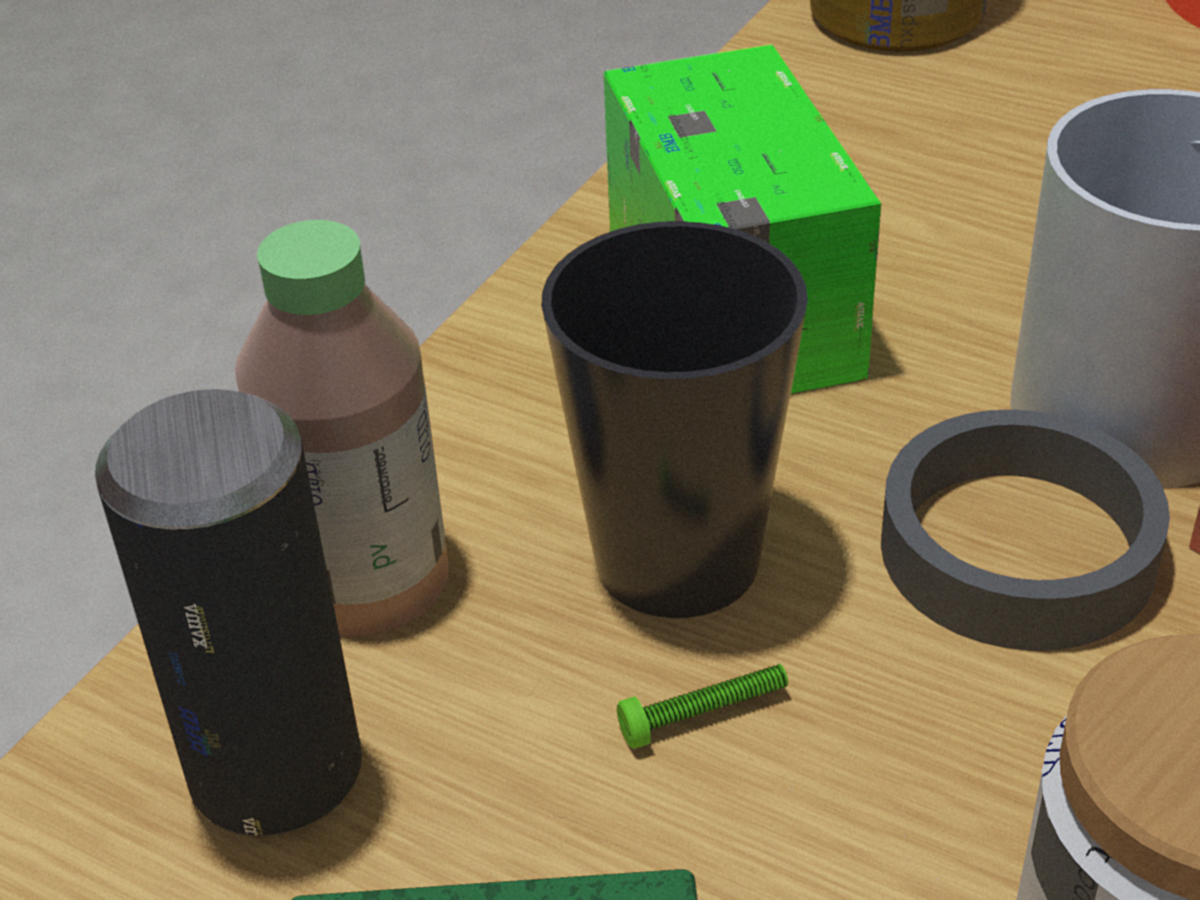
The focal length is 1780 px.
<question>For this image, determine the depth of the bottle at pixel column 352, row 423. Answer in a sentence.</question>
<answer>The bottle at pixel column 352, row 423 appears at a camera distance of 53.0 cm.</answer>
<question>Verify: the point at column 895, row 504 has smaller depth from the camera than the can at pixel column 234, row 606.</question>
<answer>No.</answer>
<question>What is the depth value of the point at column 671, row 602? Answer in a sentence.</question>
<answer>The distance from the camera to the point at column 671, row 602 comes out to 58.2 cm.</answer>
